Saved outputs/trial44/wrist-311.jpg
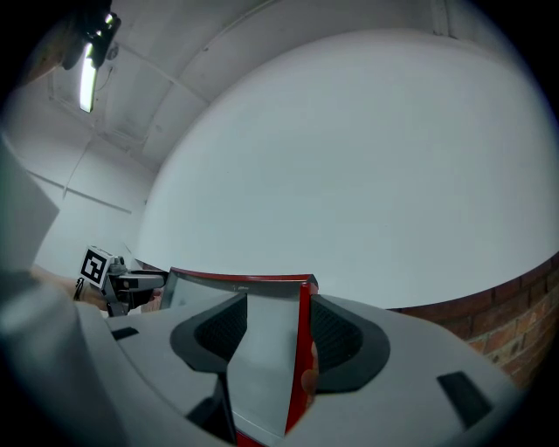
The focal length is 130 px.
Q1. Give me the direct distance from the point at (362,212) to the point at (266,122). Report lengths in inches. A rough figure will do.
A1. 14

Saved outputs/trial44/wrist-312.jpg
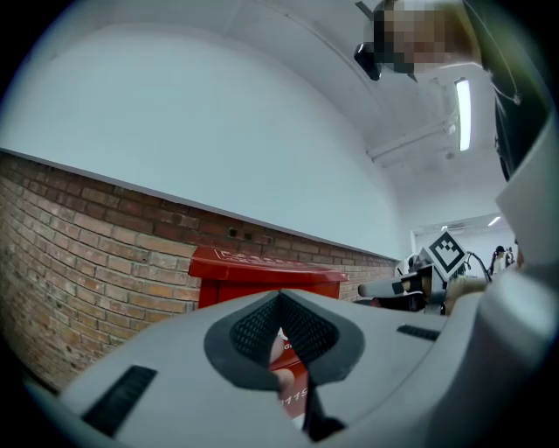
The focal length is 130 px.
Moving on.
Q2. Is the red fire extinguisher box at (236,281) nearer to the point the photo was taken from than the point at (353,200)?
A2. yes

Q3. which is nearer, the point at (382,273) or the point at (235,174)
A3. point at (235,174)

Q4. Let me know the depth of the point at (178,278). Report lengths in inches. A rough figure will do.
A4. 17

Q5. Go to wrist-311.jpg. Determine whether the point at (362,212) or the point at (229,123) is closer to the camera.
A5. point at (362,212)

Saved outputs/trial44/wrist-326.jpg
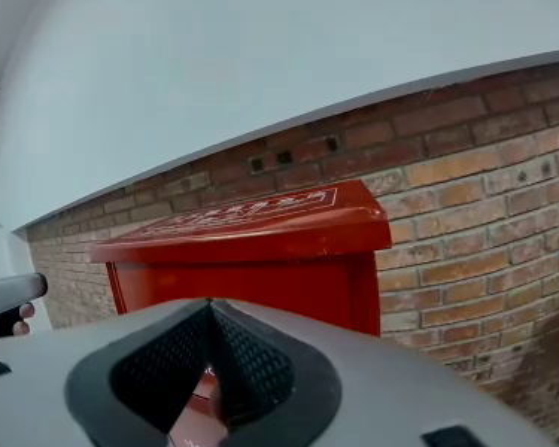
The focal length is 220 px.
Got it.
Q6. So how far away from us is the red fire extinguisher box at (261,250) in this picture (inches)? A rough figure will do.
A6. 7

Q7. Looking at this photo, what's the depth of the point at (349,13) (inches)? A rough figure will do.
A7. 13

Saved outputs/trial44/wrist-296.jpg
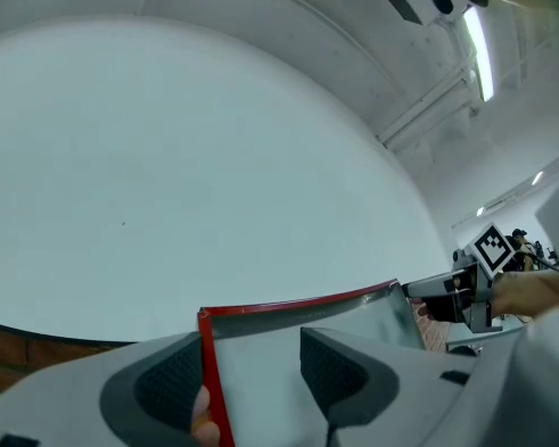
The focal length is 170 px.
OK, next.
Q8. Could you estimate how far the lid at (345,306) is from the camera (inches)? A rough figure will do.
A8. 8

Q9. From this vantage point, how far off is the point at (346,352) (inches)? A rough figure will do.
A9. 3

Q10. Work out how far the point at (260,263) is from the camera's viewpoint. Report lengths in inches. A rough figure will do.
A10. 8

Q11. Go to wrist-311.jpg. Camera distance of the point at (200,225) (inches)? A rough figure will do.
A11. 13

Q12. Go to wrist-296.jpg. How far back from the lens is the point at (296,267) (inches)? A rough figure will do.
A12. 9

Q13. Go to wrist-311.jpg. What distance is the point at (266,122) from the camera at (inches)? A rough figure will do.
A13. 12

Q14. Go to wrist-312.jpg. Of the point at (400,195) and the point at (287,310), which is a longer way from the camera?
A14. point at (400,195)

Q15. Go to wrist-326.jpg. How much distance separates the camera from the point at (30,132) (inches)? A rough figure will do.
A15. 28

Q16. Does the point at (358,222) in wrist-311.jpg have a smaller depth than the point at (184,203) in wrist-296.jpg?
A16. yes

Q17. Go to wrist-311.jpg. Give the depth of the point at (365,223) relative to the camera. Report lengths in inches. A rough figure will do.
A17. 6

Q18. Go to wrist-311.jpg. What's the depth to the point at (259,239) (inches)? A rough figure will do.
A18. 8

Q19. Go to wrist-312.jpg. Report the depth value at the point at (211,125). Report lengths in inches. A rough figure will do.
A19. 18

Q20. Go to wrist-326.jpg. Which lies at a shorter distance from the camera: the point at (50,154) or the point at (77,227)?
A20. point at (50,154)

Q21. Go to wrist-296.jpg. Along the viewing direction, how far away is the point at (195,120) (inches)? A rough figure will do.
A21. 10

